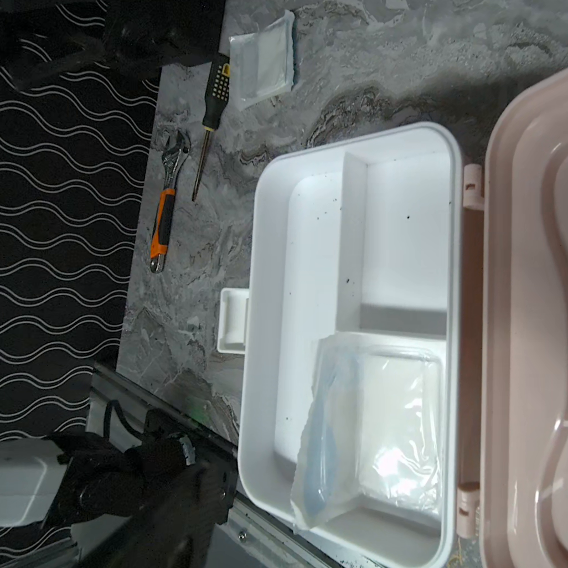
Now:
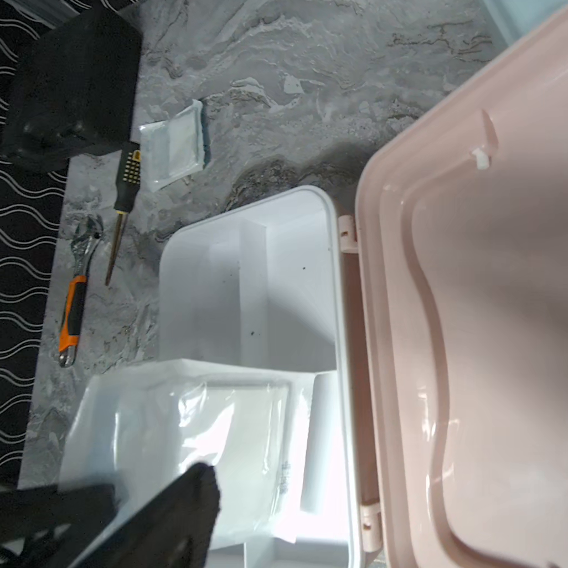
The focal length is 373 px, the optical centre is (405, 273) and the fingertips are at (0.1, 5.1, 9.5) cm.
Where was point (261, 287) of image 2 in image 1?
[359, 232]
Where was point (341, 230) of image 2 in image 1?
[467, 181]
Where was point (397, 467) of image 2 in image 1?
[500, 458]
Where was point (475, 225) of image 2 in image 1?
out of view
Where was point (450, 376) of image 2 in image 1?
out of view
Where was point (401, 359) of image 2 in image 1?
[520, 339]
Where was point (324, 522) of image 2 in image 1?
[417, 491]
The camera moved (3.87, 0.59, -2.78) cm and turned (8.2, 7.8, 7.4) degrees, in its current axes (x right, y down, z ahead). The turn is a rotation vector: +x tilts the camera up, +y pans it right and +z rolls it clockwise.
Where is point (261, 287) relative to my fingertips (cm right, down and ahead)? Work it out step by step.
In image 1: (359, 232)
Lens distortion: small
Corrected for the turn = (359, 232) rotated by (-8.2, -7.8, -7.4) degrees = (305, 295)
Parallax in x = 305 - 261 = 44 px
Pixels from centre = 305 - 405 = -100 px
Depth = (focal length · move right - pixels from centre · move ahead) / parallax = (373 · 3.87 - (-100) · (-2.78)) / 44 = (1443.51 - 278) / 44 = 1165.51 / 44 = 26.5 cm
Right of the camera = (x - centre x) · depth / focal length = (261 - 405) · 26.5 / 373 = -10.2 cm
Down from the camera = (y - centre y) · depth / focal length = (287 - 273) · 26.5 / 373 = 1.0 cm
From the fingertips = (right, down, depth) - fingertips = (-10.2, 1.0, 26.5) - (0.1, 5.1, 9.5) = (-10.3, -4.1, 17.0) cm
Between the fingers? no
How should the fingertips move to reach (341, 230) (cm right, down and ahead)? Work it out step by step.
In image 1: (467, 181)
Lens distortion: small
Corrected for the turn = (467, 181) rotated by (-8.2, -7.8, -7.4) degrees = (406, 233)
Parallax in x = 406 - 341 = 65 px
Pixels from centre = 406 - 405 = 1 px
Depth = (focal length · move right - pixels from centre · move ahead) / parallax = (373 · 3.87 - 1 · (-2.78)) / 65 = (1443.51 - (-2.78)) / 65 = 1446.29 / 65 = 22.3 cm
Right of the camera ≈ -3.8 cm
Down from the camera ≈ -2.4 cm
From the fingertips = (right, down, depth) - fingertips = (-3.8, -2.4, 22.3) - (0.1, 5.1, 9.5) = (-3.9, -7.5, 12.8) cm
Between the fingers? no
